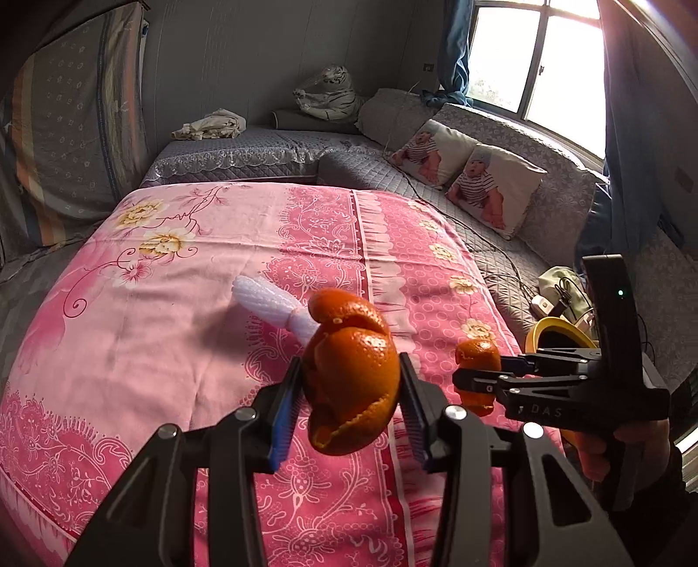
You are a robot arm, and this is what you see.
Based on this photo, what's the distance between point (573, 351) and point (356, 442)? Measure in inches. Just the number. -> 8.9
From where this photo was taken, how far away is point (408, 145)? Measure in inches. Just the number. -> 50.5
does point (281, 435) exceed 1 inch in distance from the camera
Answer yes or no. -> yes
